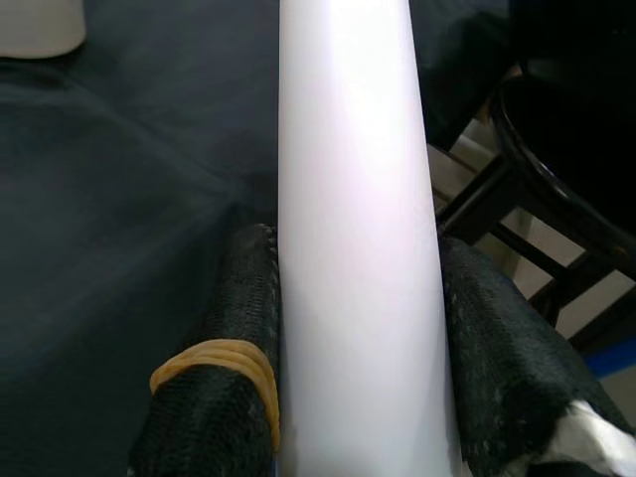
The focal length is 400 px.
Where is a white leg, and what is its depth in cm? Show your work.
Position in the image: (353, 230)
Edge pixels: (277, 240), (436, 237)
Size in pixels = sqrt((436 - 277)**2 + (240 - 237)**2) = 159 px
Actual size ~ 3.2 cm
Depth = focal length * actual size / size in pixels = 400 * 3.2 / 159 = 8.1 cm
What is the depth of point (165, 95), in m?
0.19
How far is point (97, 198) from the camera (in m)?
0.14
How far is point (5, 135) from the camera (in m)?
0.15
